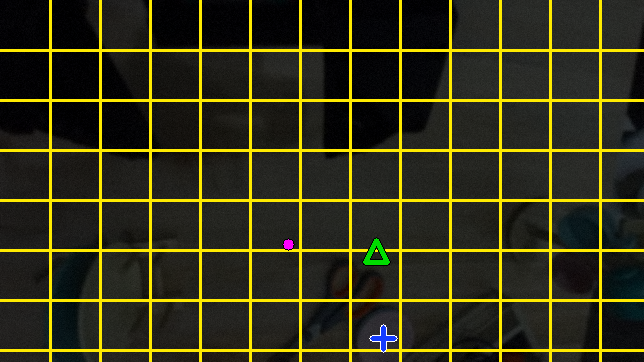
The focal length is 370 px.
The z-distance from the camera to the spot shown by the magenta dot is 45 centimetres.
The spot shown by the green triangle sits 48 centimetres from the camera.
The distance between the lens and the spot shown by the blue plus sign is 49 centimetres.
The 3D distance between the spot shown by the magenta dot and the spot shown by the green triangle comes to 12 centimetres.
